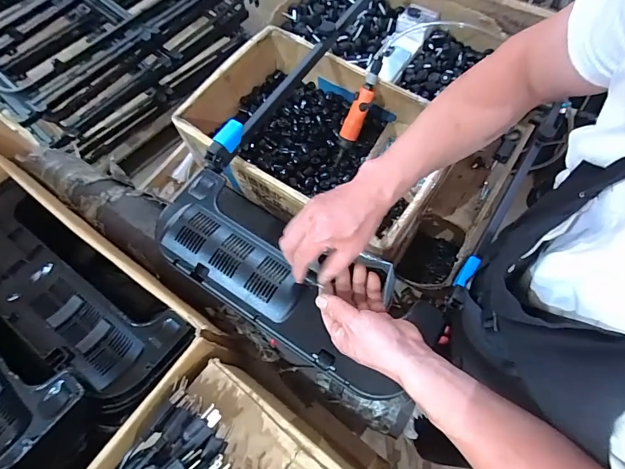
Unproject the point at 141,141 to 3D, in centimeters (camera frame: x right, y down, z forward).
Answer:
(-75.4, -41.2, 171.9)

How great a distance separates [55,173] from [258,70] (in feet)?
1.642

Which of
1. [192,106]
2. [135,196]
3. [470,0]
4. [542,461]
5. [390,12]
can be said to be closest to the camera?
[542,461]

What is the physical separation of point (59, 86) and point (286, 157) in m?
1.170

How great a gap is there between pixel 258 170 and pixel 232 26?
1475mm

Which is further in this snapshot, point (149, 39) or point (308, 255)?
point (149, 39)

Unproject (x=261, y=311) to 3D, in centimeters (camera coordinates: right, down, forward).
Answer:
(-7.6, 11.5, 57.4)

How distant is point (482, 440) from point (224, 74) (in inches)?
32.06

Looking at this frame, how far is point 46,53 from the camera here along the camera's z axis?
5.912ft

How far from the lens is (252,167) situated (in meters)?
0.731

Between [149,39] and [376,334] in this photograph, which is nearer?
[376,334]

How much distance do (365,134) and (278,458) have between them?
0.698 m

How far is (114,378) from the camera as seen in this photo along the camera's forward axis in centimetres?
58.2

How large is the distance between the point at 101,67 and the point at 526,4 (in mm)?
1558

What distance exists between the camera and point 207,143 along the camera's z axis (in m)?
0.767

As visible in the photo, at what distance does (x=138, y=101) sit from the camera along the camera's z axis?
169.1 cm

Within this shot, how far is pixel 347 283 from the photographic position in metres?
0.524

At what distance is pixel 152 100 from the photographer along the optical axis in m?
1.712

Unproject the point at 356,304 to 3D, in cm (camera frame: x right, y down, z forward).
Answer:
(6.2, 9.6, 52.3)

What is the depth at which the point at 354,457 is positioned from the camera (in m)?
0.691

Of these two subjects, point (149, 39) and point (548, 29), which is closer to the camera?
point (548, 29)

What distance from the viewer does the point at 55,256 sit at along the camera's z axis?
677mm

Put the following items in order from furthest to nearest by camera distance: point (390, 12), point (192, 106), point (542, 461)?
1. point (390, 12)
2. point (192, 106)
3. point (542, 461)
